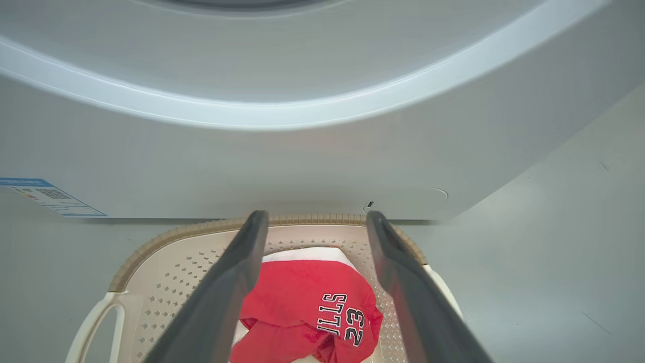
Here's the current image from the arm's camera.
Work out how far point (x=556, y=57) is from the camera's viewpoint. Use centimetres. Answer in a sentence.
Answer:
The camera depth at point (x=556, y=57) is 14.7 centimeters.
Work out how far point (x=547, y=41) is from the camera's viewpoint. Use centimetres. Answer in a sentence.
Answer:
The camera depth at point (x=547, y=41) is 13.8 centimeters.
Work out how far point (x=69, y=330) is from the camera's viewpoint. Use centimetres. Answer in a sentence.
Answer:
The camera depth at point (x=69, y=330) is 21.6 centimeters.
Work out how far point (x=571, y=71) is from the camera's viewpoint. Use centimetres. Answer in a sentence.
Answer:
The camera depth at point (x=571, y=71) is 15.5 centimeters.
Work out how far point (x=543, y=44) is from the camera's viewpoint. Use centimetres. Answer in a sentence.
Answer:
The camera depth at point (x=543, y=44) is 13.9 centimeters.
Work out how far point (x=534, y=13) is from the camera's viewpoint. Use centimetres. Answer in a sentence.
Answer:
The camera depth at point (x=534, y=13) is 12.8 centimeters.
